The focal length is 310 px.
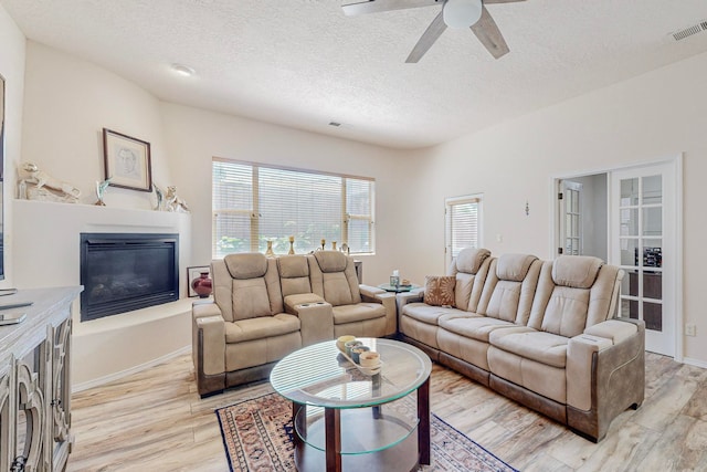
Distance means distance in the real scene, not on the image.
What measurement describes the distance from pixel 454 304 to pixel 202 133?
3.87 meters

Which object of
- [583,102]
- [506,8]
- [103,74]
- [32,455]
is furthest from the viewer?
[583,102]

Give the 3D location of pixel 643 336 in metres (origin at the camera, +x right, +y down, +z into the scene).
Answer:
(2.09, 0.72, 2.23)

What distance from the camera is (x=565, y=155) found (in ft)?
12.9

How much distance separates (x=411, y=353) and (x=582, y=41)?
3.02 metres

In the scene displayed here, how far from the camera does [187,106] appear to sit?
4.04m

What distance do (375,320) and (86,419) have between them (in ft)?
8.09

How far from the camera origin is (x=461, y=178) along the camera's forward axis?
17.4 feet

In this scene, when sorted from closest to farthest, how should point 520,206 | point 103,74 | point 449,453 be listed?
point 449,453 < point 103,74 < point 520,206

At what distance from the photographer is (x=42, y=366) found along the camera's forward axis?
1.23 m

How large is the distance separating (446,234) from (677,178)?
298 centimetres

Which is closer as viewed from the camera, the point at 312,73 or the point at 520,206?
the point at 312,73

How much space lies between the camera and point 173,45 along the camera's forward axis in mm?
2725

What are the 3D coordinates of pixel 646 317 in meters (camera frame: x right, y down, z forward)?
(3.18, 0.89, 3.35)

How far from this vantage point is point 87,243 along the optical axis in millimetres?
2805

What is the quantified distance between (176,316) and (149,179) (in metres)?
1.58

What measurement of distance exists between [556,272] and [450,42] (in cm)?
222

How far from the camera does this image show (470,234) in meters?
5.21

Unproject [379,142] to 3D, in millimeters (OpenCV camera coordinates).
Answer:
(468, -1692, 5570)

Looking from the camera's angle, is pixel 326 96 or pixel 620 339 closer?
pixel 620 339

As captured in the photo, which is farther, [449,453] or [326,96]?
[326,96]

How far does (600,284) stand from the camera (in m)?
2.44

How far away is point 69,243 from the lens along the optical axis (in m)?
2.67
